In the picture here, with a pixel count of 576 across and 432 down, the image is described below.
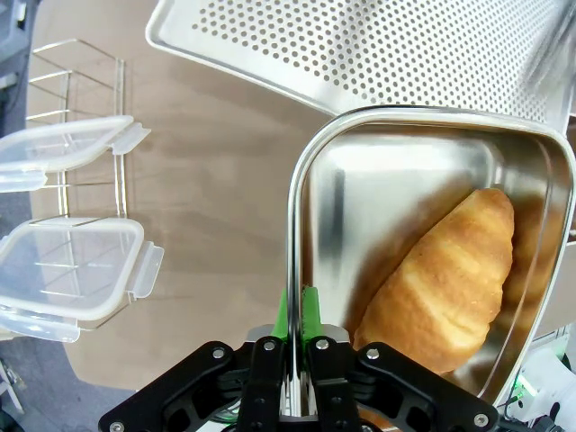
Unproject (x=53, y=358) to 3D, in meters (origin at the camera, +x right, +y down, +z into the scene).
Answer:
(-1.265, 0.761, 1.310)

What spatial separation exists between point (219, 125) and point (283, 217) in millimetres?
127

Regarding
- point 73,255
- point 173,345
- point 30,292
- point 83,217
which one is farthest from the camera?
point 173,345

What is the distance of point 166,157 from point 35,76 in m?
0.25

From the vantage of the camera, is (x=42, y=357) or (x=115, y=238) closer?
(x=115, y=238)

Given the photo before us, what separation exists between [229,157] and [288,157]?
67 mm

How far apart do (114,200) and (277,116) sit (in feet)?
0.72

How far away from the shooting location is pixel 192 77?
1.122 ft

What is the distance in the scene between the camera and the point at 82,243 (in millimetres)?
310

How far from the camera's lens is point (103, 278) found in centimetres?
26.2

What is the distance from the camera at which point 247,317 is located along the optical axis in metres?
0.39

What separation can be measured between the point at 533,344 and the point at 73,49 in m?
1.02

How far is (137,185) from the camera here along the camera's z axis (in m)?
0.36

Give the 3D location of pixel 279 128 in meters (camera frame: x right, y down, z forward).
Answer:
(-0.010, -0.099, 0.355)

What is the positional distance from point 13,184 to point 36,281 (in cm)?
12.6

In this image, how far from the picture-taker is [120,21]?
32.5 cm

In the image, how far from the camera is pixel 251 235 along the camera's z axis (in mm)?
372

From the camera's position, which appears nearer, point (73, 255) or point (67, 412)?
point (73, 255)

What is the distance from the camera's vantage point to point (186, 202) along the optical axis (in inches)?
14.32

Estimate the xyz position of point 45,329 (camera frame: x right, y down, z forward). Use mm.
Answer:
(-207, 96, 211)

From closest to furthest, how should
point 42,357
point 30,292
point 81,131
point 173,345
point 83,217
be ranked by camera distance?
point 30,292 < point 81,131 < point 83,217 < point 173,345 < point 42,357

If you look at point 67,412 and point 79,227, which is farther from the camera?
point 67,412

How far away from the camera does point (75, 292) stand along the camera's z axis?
0.813 ft
